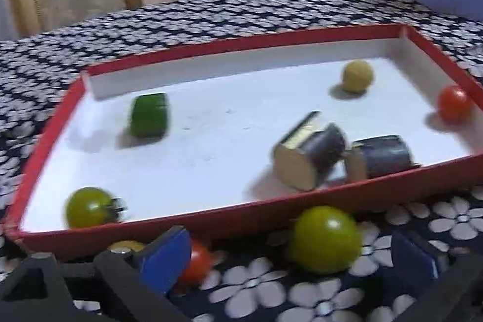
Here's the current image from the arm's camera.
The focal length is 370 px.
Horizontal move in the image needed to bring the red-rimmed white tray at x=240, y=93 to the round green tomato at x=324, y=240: right.
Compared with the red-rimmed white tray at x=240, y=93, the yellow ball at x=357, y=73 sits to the right in the photo.
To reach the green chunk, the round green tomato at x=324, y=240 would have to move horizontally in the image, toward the left.
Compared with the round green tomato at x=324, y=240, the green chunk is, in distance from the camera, farther.
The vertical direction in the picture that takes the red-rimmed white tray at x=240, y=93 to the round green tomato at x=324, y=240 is down.
